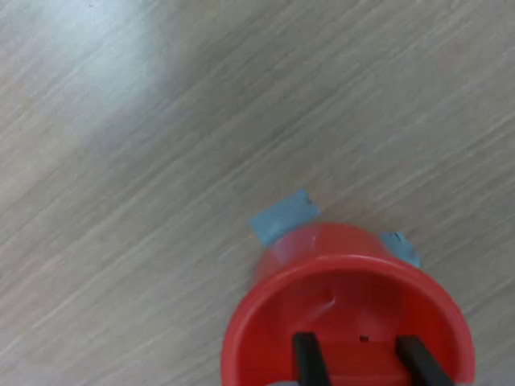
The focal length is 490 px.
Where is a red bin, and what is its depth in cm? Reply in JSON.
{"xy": [327, 281], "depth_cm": 25.0}
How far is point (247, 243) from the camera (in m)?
0.26
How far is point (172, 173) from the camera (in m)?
0.25
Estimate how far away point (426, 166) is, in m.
0.24
